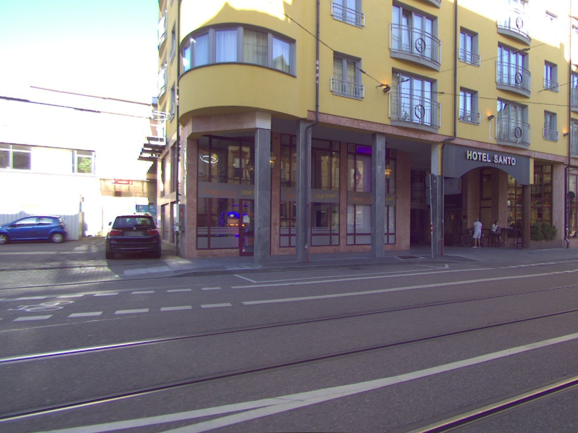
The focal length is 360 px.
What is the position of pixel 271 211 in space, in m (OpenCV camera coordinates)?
(-0.71, -0.21, 15.38)

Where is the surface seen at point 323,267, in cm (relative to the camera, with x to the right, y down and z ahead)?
(125, 172, 1254)

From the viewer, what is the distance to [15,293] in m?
8.06

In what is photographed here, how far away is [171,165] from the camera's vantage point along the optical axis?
58.2 feet

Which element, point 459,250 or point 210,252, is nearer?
point 210,252

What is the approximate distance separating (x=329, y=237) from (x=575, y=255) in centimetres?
1167

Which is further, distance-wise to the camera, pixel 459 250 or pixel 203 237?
pixel 459 250

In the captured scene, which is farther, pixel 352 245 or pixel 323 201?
pixel 323 201

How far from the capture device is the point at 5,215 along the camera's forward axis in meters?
20.7

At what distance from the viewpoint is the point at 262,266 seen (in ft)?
37.9

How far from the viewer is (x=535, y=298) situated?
6.76 m

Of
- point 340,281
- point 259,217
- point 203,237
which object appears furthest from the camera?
point 203,237

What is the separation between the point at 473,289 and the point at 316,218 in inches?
462

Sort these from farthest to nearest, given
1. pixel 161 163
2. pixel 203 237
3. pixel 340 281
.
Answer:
pixel 161 163, pixel 203 237, pixel 340 281

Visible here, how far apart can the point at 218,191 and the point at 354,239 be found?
274 inches

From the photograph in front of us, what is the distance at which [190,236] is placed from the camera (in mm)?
13891

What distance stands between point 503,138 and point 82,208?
27.0m

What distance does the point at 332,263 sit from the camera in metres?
12.7

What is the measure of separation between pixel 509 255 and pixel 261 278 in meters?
12.2

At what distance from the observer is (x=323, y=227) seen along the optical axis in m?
16.4

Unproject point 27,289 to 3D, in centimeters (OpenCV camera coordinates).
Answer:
(-599, 162, 853)

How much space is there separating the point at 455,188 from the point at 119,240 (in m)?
20.4

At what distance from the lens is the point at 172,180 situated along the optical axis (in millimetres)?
17770
